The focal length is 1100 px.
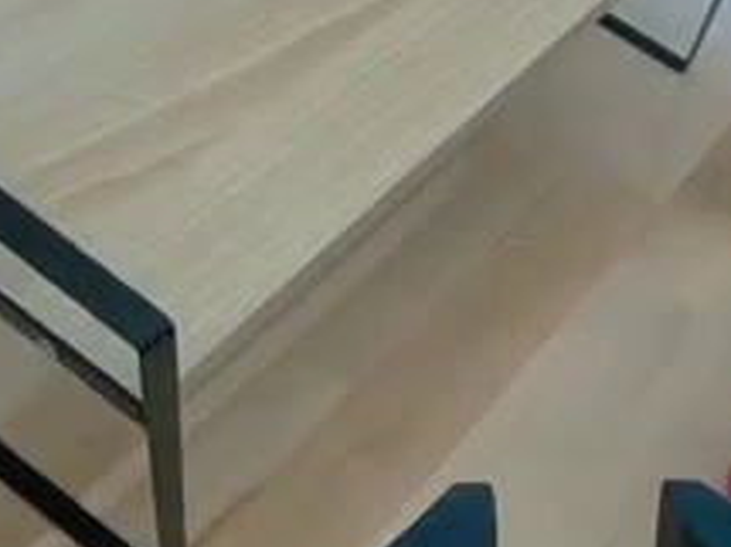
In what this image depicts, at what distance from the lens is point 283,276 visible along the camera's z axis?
304mm

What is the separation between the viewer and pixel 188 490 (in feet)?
1.39

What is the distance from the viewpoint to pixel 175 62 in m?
0.35

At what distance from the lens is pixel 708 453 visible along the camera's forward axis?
0.46 metres

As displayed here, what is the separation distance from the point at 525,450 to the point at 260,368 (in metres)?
0.12

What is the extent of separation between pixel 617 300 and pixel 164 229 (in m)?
0.26

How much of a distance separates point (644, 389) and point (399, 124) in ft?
0.65

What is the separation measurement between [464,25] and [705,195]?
0.747 feet

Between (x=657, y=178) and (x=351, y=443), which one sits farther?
(x=657, y=178)

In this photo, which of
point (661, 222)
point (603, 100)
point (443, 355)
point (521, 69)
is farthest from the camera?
point (603, 100)

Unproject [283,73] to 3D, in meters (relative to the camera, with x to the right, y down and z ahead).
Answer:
(-0.025, -0.062, 0.352)

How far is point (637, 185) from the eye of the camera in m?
0.55

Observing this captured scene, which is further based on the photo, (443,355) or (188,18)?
(443,355)

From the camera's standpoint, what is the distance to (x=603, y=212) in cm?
53.6

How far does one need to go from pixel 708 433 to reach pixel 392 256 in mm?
161

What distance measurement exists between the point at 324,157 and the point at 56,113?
3.05 inches

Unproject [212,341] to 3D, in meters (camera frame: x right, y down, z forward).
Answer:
(-0.039, 0.018, 0.290)

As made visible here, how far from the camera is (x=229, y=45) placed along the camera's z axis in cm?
35.5

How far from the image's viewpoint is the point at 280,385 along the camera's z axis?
1.493 ft

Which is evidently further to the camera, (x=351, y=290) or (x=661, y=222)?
(x=661, y=222)

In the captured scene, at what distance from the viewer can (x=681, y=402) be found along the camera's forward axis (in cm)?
47.4

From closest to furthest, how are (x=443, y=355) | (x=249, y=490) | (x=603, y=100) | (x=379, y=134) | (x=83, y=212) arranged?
(x=83, y=212) < (x=379, y=134) < (x=249, y=490) < (x=443, y=355) < (x=603, y=100)

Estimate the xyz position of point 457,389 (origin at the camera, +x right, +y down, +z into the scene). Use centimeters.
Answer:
(4.0, 4.9, 46.5)
